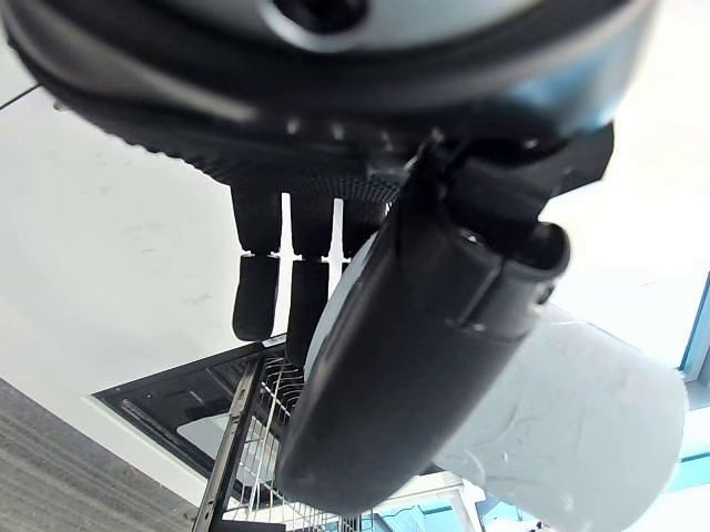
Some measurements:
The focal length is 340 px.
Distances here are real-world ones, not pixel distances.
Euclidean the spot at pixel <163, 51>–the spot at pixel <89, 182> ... 53.3 cm
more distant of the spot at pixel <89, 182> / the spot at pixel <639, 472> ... the spot at pixel <89, 182>
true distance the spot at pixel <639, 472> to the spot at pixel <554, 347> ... 4.0 cm
